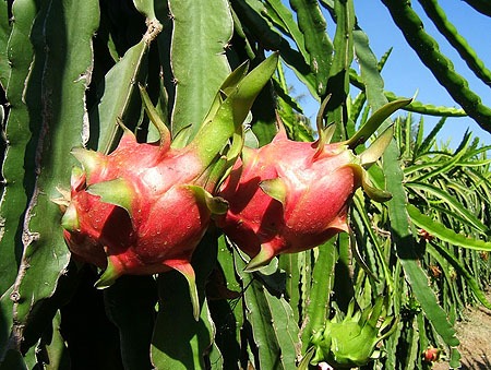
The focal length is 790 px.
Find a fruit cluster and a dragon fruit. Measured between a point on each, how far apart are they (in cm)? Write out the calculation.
Fruit cluster: pixel (215, 186), depth ~ 57.4 cm
Dragon fruit: pixel (157, 190), depth ~ 54.8 cm
Difference across the image ~ 3.9 cm
Depth difference = 57.4 - 54.8 = 2.6 cm
Distance = sqrt(difference across the image**2 + depth difference**2) = sqrt(3.9**2 + 2.6**2) = 4.7 cm
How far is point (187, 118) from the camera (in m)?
0.702
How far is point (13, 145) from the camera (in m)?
0.677
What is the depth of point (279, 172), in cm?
58.9
